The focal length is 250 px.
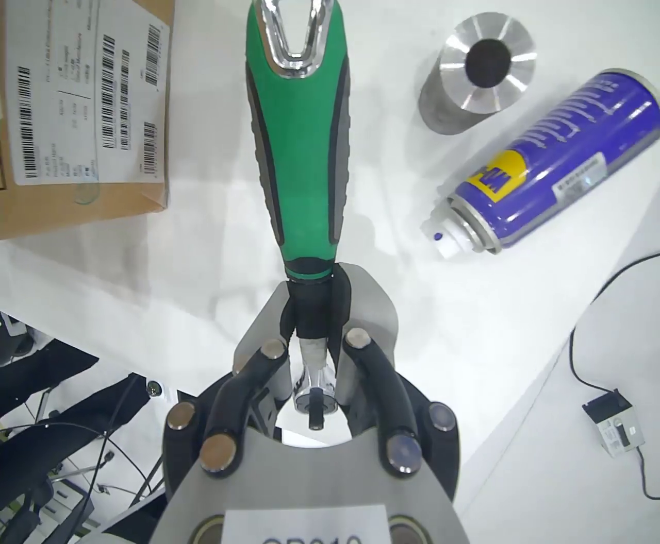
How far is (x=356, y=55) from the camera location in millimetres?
144

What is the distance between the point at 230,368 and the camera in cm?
25.8

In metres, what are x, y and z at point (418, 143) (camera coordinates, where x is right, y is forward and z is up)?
(0.060, 0.154, 0.080)

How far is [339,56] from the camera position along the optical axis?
0.198 ft

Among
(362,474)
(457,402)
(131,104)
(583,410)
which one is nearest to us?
(362,474)

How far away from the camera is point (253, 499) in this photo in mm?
55

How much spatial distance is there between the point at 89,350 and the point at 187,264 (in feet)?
0.68

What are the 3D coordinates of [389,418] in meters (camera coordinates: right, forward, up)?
(0.016, 0.062, -0.037)

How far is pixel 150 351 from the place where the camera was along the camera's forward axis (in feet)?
0.89

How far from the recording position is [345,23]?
0.14 meters

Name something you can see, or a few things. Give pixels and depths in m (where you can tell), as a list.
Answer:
- floor socket [614, 423]
- blue spray can [546, 175]: 0.109 m
- small metal cylinder [475, 77]: 0.098 m

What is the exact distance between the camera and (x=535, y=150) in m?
0.11

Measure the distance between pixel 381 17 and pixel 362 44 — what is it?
17 mm

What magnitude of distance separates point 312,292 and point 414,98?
137 millimetres

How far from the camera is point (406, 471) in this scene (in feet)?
0.18

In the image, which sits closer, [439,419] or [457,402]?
[439,419]

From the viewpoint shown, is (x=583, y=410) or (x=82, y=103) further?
(x=583, y=410)

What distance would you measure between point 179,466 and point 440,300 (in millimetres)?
179
